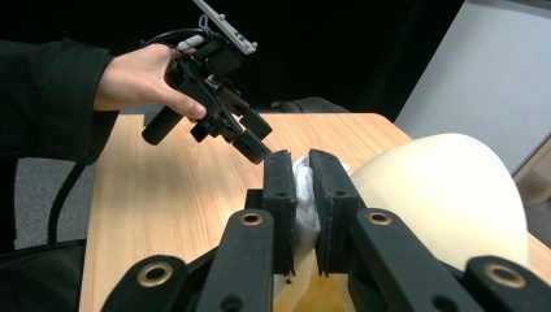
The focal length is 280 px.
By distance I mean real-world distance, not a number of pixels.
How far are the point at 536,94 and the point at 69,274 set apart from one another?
1.68 meters

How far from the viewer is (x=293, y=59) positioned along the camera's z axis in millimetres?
1639

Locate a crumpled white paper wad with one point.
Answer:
(306, 195)

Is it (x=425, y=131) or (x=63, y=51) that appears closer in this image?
(x=63, y=51)

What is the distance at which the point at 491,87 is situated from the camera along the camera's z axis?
53.34 inches

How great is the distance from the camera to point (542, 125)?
3.914ft

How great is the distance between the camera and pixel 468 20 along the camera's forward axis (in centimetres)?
143.0

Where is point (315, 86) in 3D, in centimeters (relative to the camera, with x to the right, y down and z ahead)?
(26.0, -44.7, 182.6)

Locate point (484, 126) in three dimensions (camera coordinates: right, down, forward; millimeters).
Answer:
(1044, -144, 1399)

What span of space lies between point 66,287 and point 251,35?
1.38 m

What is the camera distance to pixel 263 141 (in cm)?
49.4

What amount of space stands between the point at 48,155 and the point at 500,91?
1.69 m

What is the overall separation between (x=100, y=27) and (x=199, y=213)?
1.13m

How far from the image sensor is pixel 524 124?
1.25 m

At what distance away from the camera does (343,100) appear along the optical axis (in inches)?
72.87

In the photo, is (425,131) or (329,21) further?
(425,131)

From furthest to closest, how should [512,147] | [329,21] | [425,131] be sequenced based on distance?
[425,131] > [329,21] > [512,147]

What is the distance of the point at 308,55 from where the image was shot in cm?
165.5
